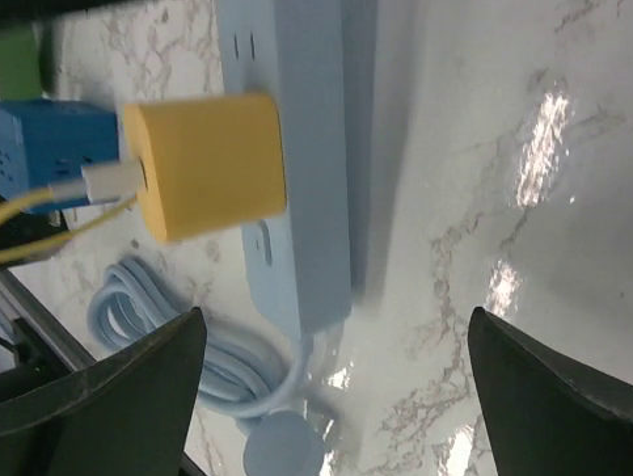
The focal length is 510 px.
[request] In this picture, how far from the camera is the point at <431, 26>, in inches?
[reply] Its depth is about 6.7 inches.
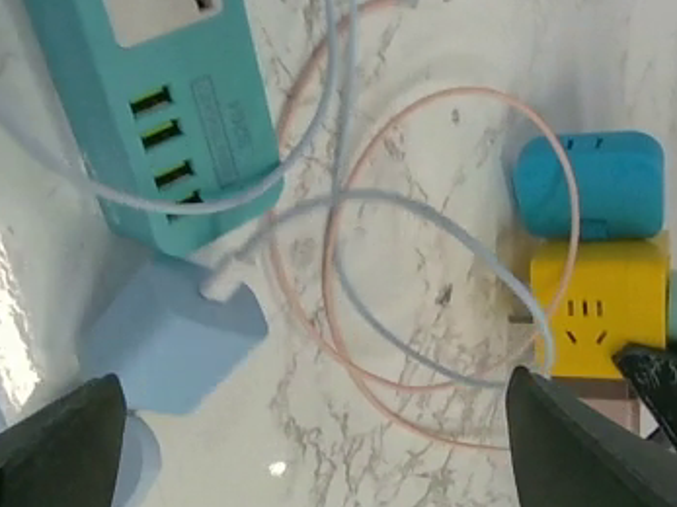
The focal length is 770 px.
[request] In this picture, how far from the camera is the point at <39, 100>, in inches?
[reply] Its depth is about 8.5 inches.
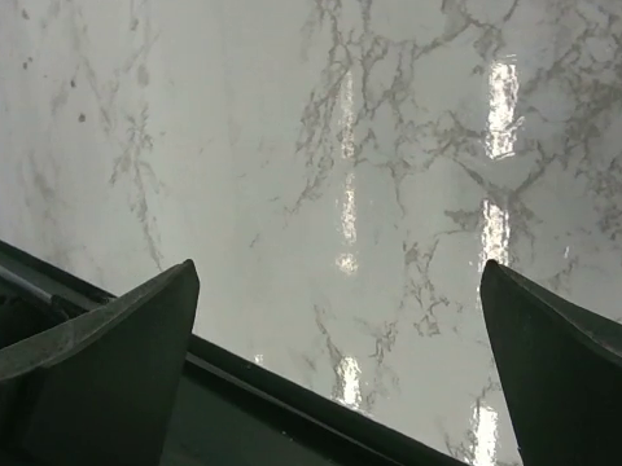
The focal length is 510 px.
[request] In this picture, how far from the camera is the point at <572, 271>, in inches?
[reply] Its depth is about 6.7 inches.
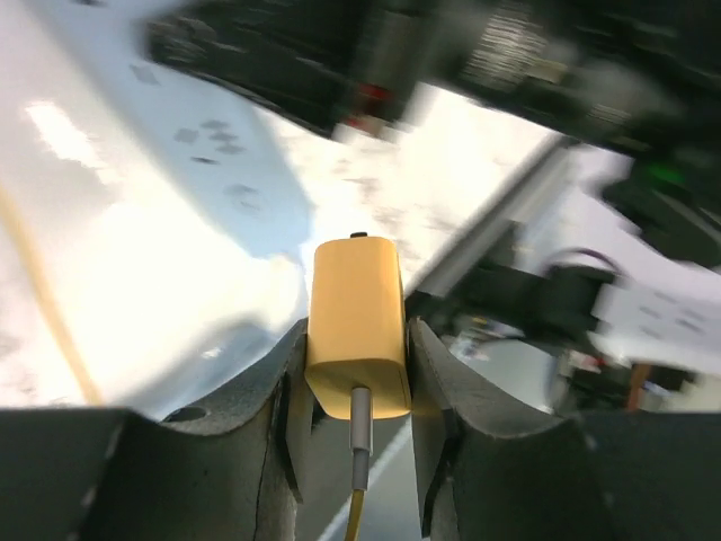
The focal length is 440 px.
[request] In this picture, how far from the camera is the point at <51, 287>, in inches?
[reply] Its depth is about 7.6 inches.
